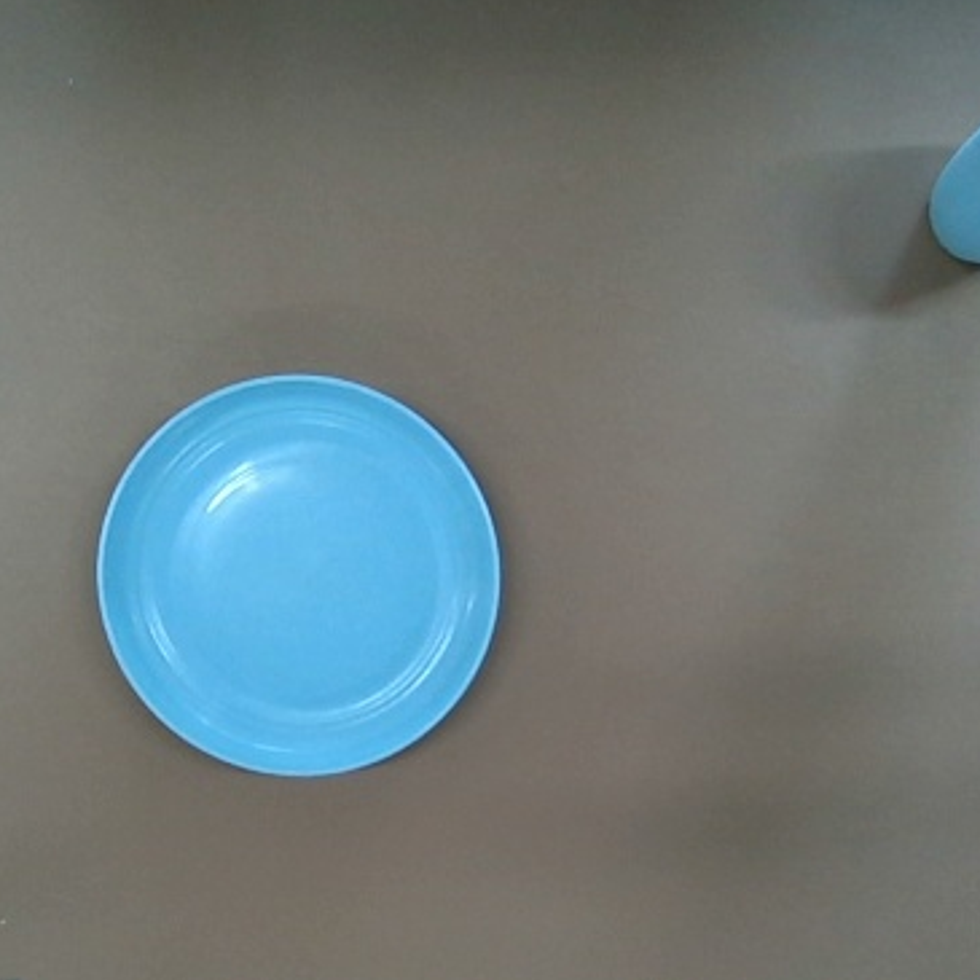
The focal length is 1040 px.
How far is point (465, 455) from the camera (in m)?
0.530
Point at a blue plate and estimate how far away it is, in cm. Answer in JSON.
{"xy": [299, 546], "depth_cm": 53.3}
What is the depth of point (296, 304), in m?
0.519
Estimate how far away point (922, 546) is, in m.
0.535
